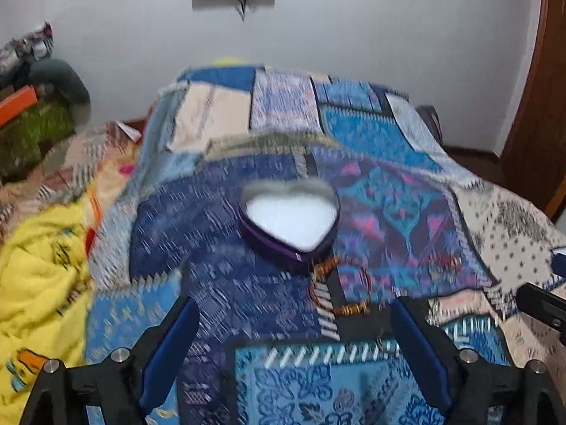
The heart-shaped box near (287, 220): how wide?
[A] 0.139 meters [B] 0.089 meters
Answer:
B
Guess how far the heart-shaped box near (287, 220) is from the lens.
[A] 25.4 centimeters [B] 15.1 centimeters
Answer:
A
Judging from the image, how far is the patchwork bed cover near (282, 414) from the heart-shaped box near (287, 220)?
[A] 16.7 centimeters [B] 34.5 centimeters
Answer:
A
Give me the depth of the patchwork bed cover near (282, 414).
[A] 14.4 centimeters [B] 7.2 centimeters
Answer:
A
